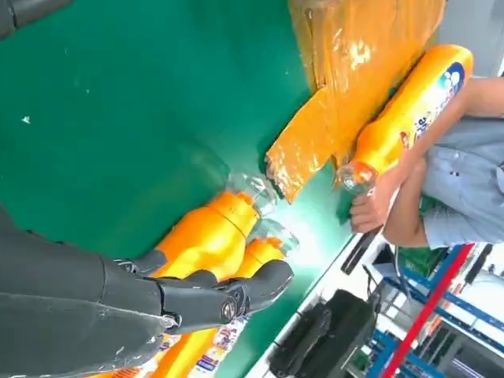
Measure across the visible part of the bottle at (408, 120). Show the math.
Actual span: about 7.3 cm
Endpoints: (388, 104), (423, 132)
Apparent span = sqrt((423 - 388)^2 + (132 - 104)^2) = 45 px
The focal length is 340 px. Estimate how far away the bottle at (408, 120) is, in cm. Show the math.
Depth = focal length * actual span / apparent span = 340 * 7.3 / 45 = 55.2 cm
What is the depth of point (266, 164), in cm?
43.2
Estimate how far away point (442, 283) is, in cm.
221.9
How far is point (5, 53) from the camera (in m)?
0.204
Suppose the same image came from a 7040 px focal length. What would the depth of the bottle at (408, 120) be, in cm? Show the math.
Depth = focal length * actual span / apparent span = 7040 * 7.3 / 45 = 1142.0 cm
